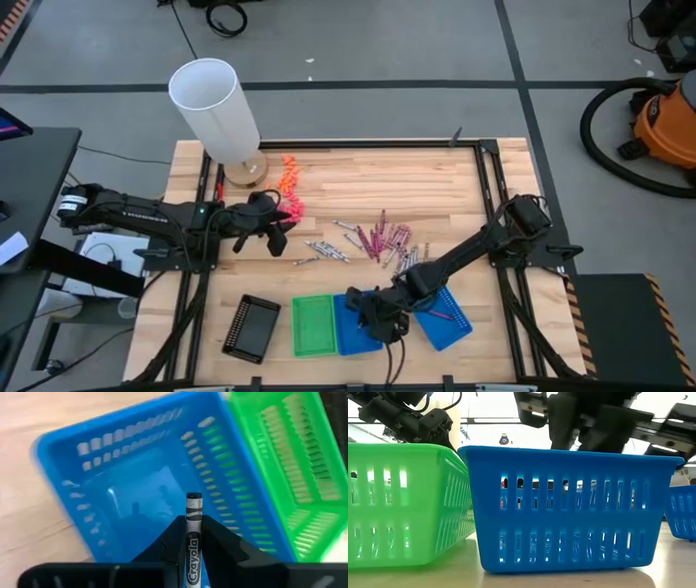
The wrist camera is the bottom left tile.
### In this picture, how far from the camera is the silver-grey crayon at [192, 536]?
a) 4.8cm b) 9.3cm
b

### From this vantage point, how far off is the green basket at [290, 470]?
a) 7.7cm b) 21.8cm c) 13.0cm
b

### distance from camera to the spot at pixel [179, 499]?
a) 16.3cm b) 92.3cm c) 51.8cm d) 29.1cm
a

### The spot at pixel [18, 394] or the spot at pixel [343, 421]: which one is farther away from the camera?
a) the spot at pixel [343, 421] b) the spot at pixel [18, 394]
a

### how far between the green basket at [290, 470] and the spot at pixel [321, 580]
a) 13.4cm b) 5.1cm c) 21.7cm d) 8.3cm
c

